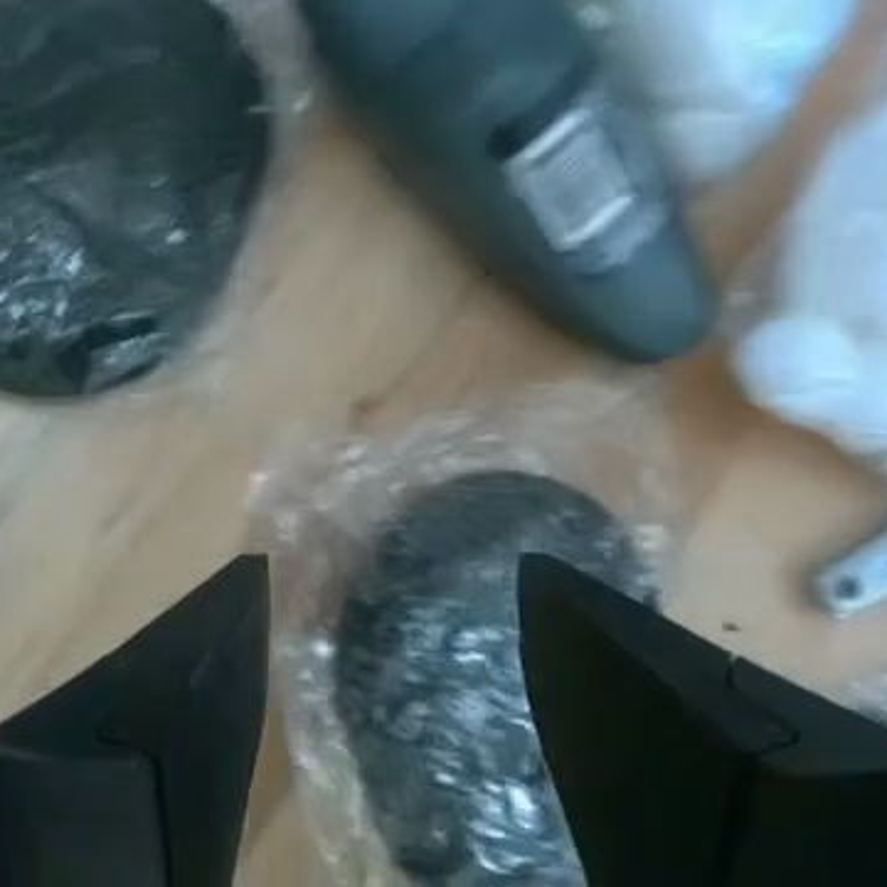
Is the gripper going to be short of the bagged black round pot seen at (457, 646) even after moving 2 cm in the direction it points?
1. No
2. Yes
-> 2.
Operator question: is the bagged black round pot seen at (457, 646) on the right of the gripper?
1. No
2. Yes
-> 2.
